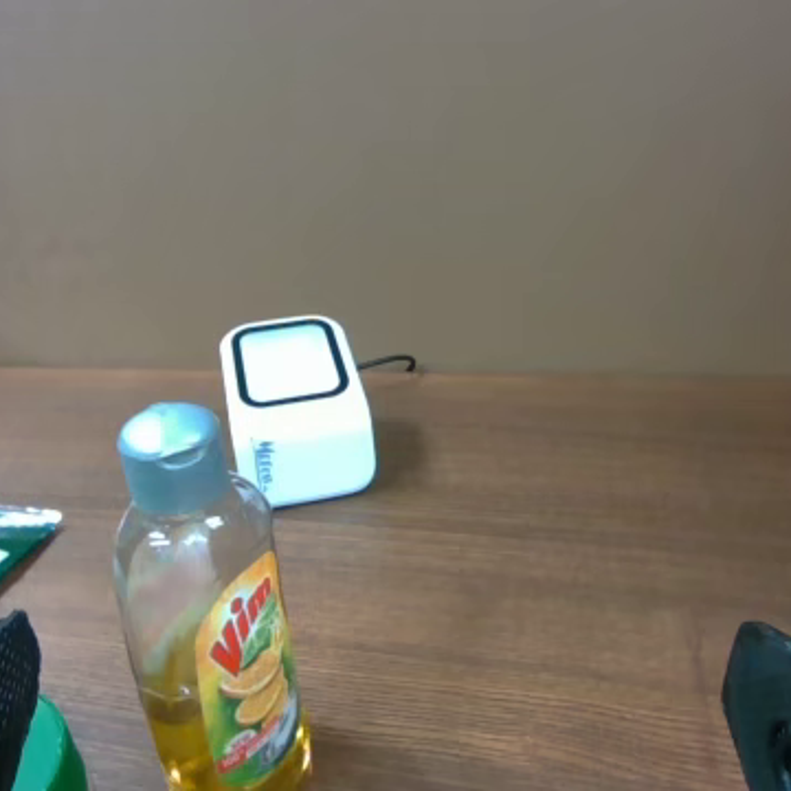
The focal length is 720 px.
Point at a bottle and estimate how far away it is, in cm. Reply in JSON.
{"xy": [196, 550], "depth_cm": 22.9}
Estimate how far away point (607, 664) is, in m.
0.329
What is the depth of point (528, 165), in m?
0.550
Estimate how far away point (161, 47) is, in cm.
56.4
